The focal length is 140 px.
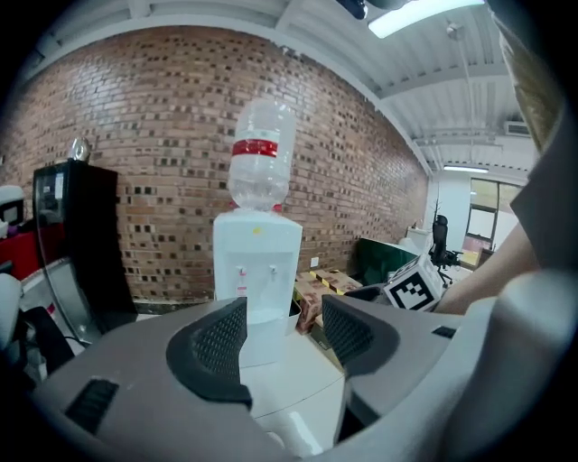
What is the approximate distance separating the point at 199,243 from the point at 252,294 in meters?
0.576

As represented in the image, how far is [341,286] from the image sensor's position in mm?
1047

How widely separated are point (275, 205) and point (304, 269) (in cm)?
92.5

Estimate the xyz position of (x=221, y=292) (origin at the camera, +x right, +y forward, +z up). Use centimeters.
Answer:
(-24.1, 43.9, -22.7)

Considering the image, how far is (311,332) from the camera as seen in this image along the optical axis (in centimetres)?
84.6

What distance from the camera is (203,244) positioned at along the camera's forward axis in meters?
0.826

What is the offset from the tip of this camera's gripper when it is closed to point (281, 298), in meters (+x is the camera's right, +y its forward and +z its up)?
(-0.038, 0.424, -0.232)

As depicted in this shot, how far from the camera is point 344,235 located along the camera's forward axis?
1.425 meters

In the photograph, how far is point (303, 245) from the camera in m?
1.207

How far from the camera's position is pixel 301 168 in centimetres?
102.4

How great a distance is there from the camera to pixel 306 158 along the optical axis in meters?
1.023

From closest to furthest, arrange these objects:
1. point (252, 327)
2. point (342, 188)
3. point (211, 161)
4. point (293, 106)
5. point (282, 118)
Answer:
point (282, 118) → point (252, 327) → point (211, 161) → point (293, 106) → point (342, 188)

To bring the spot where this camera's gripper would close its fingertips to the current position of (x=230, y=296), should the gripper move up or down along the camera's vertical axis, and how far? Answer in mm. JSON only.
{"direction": "down", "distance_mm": 197}

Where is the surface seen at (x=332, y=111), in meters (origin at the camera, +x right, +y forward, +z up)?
(0.424, 1.022, 1.139)

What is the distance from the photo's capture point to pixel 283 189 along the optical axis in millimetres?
512

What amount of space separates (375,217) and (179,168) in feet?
6.871

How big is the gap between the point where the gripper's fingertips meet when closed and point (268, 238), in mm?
345

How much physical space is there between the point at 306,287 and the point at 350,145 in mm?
1425

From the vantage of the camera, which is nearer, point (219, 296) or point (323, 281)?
point (219, 296)

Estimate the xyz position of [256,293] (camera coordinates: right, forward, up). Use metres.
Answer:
(-0.123, 0.498, -0.249)

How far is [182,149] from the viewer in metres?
0.632

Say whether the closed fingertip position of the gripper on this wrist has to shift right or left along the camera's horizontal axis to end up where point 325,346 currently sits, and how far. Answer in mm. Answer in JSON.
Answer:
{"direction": "right", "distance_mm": 228}

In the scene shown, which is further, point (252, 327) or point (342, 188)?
point (342, 188)

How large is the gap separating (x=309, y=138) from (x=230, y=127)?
61.4cm

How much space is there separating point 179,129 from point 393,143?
2624 mm

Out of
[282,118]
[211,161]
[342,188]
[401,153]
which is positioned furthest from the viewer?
[401,153]
